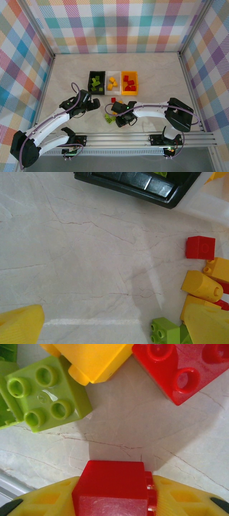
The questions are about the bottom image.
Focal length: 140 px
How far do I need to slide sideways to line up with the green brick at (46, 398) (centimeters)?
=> left 3.4
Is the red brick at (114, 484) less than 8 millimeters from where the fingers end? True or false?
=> False.
